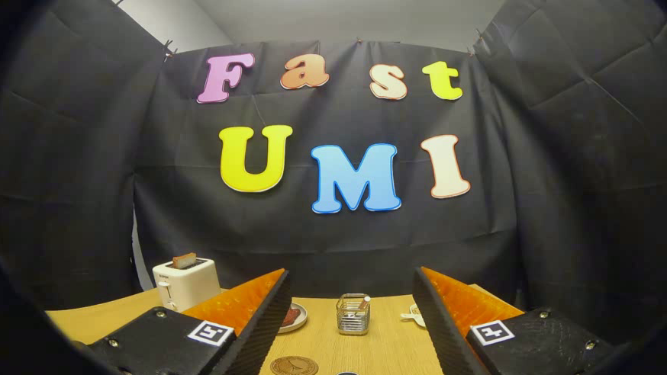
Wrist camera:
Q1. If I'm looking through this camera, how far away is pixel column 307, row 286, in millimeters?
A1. 858 mm

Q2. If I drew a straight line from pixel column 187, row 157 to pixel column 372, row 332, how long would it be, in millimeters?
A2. 1063 mm

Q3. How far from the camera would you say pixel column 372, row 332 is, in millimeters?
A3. 487 mm

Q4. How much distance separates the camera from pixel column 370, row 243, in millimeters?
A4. 848 mm

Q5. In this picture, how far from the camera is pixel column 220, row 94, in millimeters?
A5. 1056 mm

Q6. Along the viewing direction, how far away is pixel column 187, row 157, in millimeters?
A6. 1004 mm

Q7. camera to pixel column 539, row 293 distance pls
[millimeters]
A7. 535 mm

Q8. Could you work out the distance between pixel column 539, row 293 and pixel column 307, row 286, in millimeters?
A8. 828 mm

